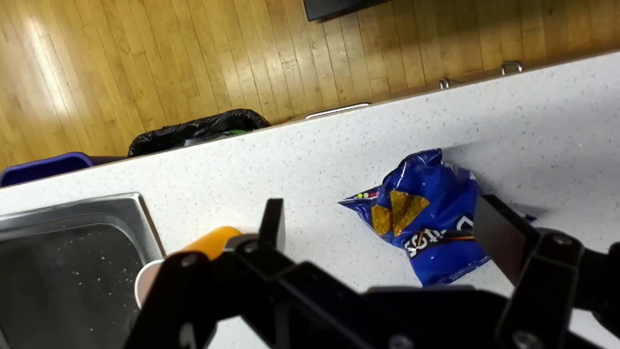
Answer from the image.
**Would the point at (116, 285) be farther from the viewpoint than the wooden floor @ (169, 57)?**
No

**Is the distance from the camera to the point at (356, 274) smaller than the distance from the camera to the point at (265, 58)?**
Yes

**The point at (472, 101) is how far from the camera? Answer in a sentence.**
From where the picture was taken, the point at (472, 101) is about 35.2cm away.

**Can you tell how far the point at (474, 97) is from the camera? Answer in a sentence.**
As far as I can tell, the point at (474, 97) is 35.0cm from the camera.

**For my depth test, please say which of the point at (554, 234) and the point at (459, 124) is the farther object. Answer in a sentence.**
Given the point at (554, 234) and the point at (459, 124), the farther one from the lens is the point at (459, 124).

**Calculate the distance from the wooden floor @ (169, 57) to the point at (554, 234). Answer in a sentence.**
The segment joining the wooden floor @ (169, 57) and the point at (554, 234) has a length of 151.7cm.

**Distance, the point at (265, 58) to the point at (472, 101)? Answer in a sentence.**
From the point at (265, 58) to the point at (472, 101) it is 111.3cm.

